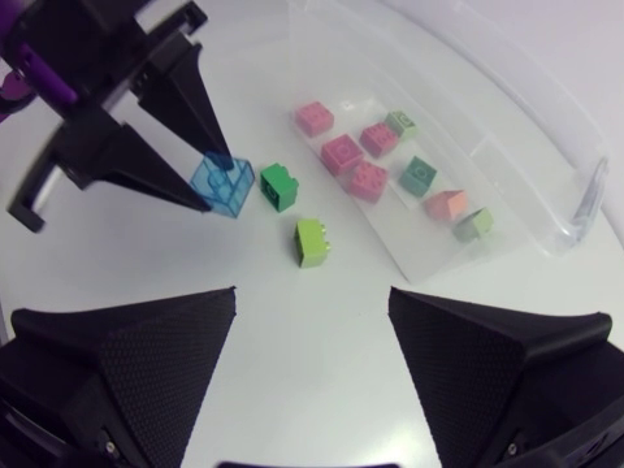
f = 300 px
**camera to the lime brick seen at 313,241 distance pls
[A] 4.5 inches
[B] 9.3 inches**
[B]

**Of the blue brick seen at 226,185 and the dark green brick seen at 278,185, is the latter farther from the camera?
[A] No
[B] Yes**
[B]

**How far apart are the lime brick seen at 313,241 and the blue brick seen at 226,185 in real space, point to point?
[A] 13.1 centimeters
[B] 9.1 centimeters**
[B]

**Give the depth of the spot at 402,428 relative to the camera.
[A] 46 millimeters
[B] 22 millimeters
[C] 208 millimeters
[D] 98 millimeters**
[C]

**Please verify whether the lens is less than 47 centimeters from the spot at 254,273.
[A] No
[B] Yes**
[B]

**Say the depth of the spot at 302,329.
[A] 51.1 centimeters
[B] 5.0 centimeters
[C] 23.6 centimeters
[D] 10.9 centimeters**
[C]

